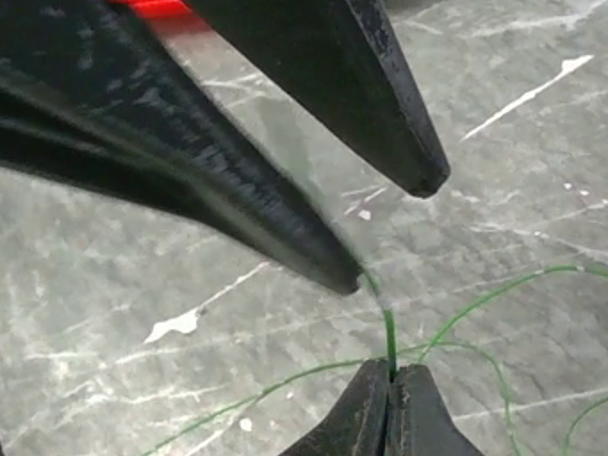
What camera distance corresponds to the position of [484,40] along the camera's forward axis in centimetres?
51.4

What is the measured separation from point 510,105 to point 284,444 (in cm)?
24.7

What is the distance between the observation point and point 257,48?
0.458ft

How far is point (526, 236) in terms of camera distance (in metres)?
0.43

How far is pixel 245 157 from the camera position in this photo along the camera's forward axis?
108 millimetres

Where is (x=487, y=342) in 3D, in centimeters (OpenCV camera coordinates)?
(9.9, 6.2, 40.5)

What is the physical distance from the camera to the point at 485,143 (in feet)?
1.54

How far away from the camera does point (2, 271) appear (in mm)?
551

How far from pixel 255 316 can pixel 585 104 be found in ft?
0.78

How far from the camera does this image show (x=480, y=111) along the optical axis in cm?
48.5

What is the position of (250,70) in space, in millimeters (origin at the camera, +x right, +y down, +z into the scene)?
(-35, -111, 572)

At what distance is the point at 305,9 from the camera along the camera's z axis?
0.391 feet

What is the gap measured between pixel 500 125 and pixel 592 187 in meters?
0.07

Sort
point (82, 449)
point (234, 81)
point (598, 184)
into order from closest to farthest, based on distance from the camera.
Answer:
point (598, 184) < point (82, 449) < point (234, 81)

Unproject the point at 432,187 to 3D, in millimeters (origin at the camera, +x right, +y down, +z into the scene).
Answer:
(23, -7, 139)

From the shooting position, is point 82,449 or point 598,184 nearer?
point 598,184

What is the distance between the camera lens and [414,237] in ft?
1.49

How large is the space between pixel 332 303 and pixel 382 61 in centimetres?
33.9

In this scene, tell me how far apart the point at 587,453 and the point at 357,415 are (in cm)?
29.0

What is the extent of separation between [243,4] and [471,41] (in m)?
0.41

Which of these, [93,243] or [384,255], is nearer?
[384,255]

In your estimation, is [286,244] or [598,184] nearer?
[286,244]

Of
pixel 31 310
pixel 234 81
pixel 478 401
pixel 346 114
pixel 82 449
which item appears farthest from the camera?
pixel 234 81
